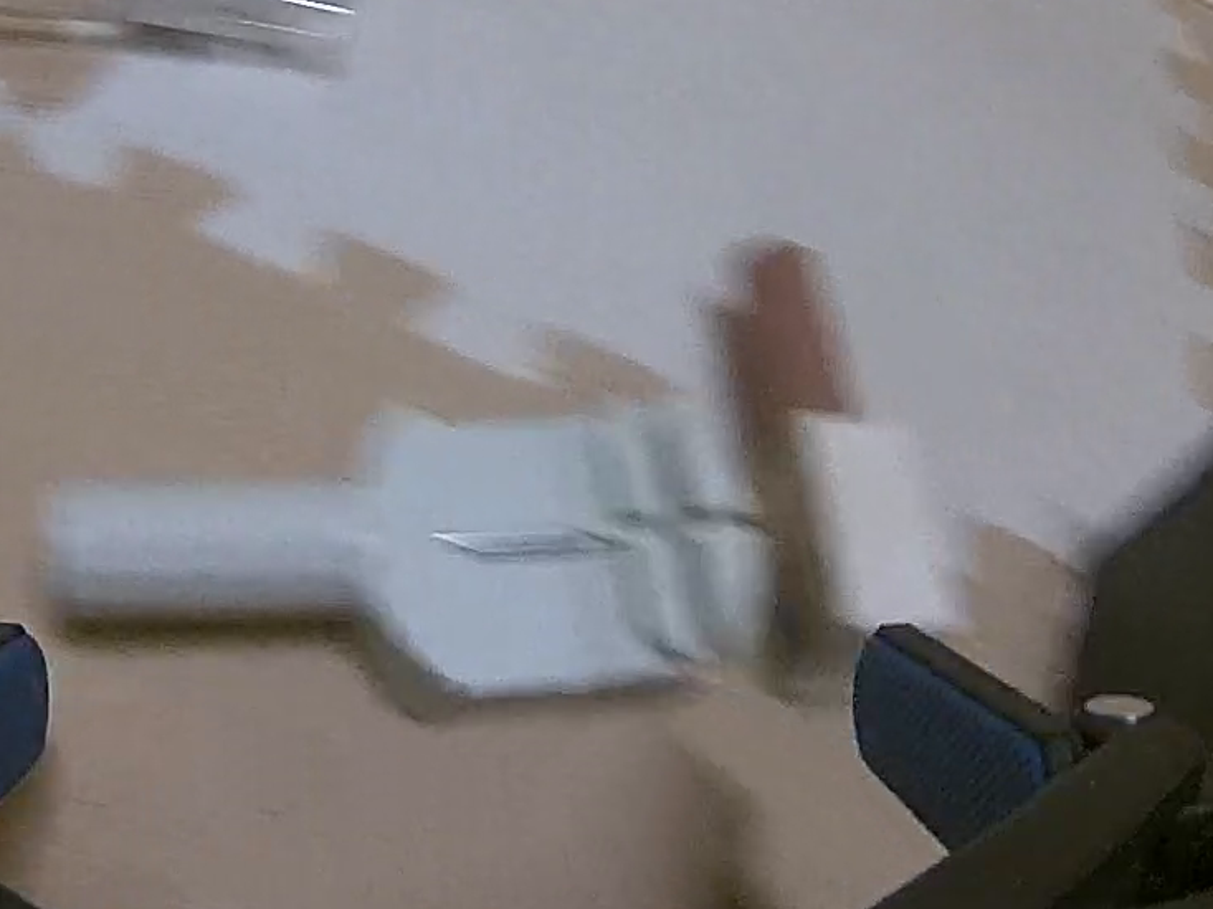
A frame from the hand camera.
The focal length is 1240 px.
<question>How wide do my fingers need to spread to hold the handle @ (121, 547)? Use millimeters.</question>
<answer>19</answer>
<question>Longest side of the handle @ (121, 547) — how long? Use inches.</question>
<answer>1.9</answer>
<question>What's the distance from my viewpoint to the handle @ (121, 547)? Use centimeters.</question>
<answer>16.9</answer>
